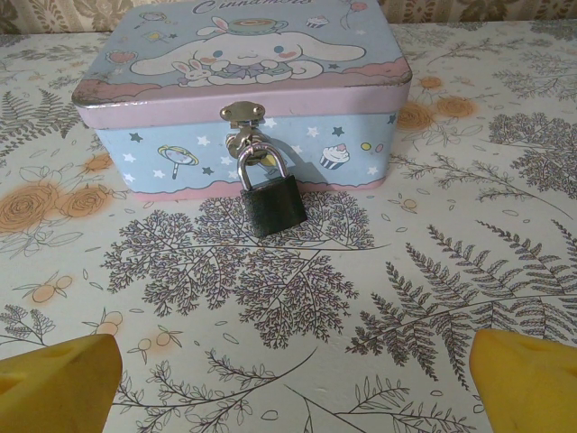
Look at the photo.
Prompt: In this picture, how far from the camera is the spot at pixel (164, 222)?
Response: 21.9cm

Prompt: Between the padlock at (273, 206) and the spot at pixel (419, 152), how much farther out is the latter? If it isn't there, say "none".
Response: 4.9cm

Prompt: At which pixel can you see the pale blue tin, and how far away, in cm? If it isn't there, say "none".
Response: (162, 136), 19.0cm

